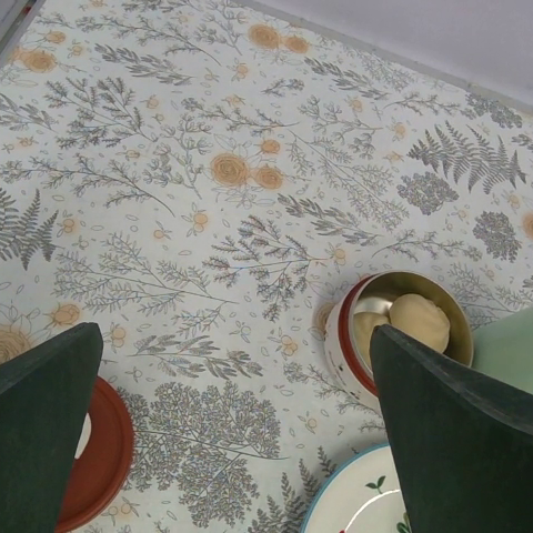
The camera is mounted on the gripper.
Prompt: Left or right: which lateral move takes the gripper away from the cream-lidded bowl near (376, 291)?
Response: Left

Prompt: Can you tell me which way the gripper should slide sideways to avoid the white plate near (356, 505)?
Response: Left

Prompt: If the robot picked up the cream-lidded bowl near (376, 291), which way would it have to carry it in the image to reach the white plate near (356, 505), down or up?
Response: Down

